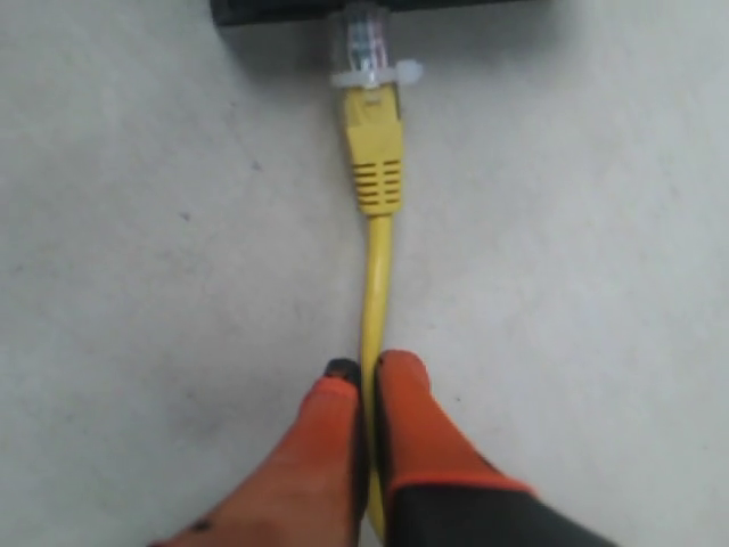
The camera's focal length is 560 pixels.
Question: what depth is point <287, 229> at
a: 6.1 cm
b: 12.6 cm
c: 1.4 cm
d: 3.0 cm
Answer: b

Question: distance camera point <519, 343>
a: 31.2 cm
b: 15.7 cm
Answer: b

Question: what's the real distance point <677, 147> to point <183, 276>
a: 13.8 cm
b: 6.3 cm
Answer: a

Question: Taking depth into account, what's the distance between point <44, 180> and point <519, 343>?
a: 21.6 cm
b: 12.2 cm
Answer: b

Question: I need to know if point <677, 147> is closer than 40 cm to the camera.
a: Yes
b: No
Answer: a

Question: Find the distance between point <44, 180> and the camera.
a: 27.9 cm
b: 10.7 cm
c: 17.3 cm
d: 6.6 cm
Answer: b

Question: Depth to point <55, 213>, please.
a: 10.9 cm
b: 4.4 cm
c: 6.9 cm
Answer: a

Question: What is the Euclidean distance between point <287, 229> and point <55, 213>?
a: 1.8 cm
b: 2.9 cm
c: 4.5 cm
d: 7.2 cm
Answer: c

